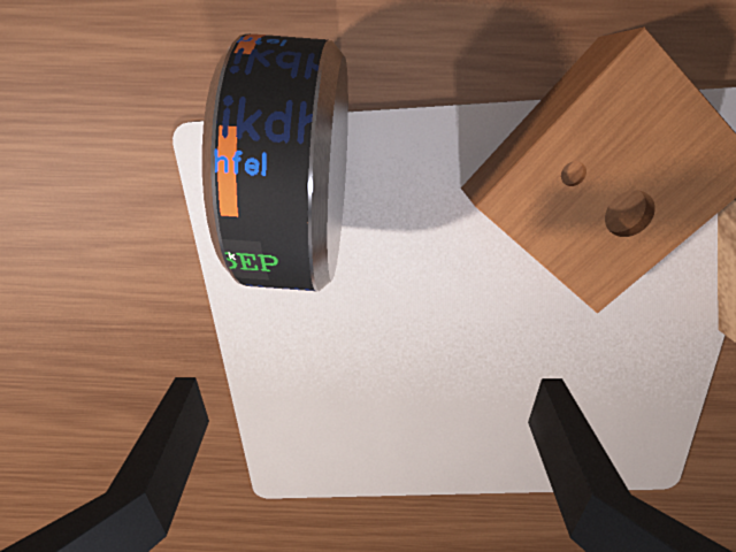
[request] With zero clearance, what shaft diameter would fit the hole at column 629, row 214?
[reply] About 1.9 centimeters
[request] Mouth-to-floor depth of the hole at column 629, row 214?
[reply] About 0.6 centimeters
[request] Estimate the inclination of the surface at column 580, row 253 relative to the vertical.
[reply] About 90°
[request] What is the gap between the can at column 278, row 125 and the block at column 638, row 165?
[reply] About 5.3 centimeters
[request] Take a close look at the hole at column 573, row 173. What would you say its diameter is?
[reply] About 0.9 centimeters
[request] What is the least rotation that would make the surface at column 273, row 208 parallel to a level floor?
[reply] About 3°
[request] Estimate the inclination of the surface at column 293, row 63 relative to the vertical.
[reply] About 37°
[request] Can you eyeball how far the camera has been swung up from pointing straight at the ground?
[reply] About 24°
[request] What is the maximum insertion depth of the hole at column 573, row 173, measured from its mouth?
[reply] About 0.3 centimeters
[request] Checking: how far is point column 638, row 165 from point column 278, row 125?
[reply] About 13.3 centimeters
